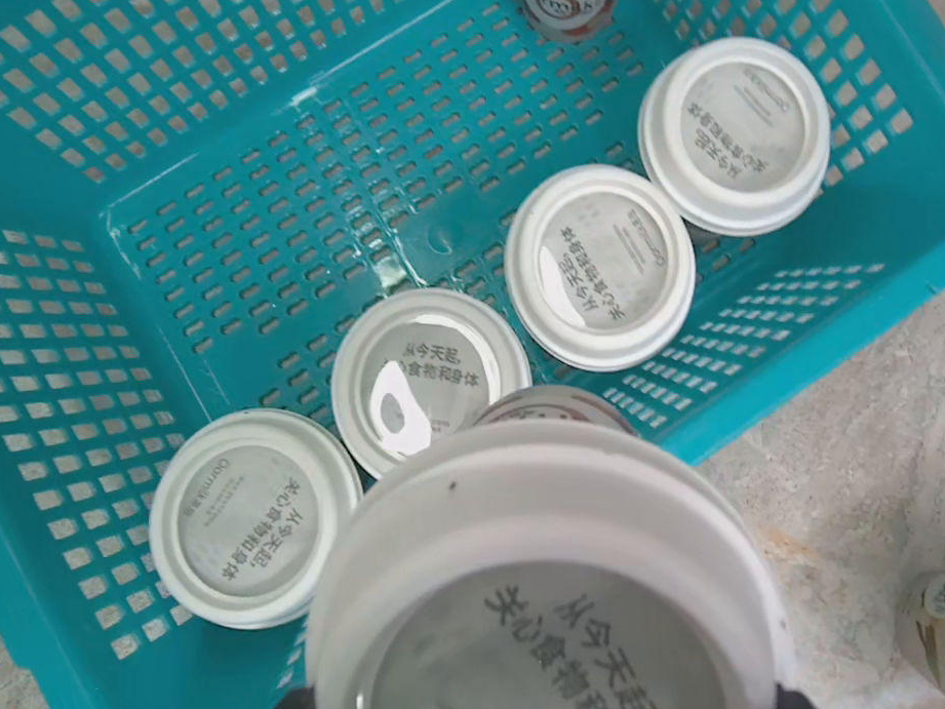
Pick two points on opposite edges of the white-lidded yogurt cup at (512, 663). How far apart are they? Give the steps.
Real span: about 6.0 cm
Edge pixels: (307, 663), (786, 663)
Apparent span = 786 - 307 = 479 px
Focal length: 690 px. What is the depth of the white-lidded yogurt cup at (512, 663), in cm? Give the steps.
Depth = focal length * real span / apparent span = 690 * 6.0 / 479 = 8.6 cm
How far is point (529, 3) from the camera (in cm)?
31.5
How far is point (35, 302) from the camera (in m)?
0.27
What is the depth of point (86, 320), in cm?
28.4
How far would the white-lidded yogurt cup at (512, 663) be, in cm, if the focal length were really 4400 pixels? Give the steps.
Depth = focal length * real span / apparent span = 4400 * 6.0 / 479 = 55.1 cm
